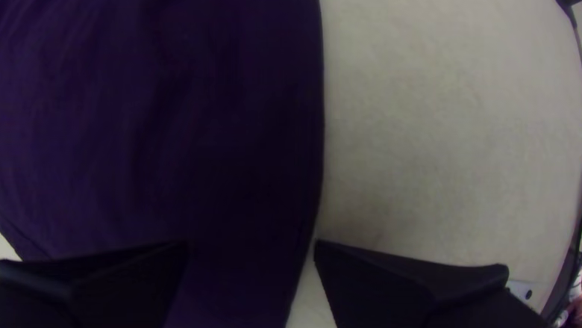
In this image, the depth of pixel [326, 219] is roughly 11.5 cm.
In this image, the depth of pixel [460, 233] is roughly 11.4 cm.
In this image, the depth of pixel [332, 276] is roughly 9.6 cm.
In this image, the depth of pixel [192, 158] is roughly 11.3 cm.
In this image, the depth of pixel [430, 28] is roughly 10.8 cm.
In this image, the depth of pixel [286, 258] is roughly 11.5 cm.
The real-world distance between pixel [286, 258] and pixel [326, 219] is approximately 2.6 cm.
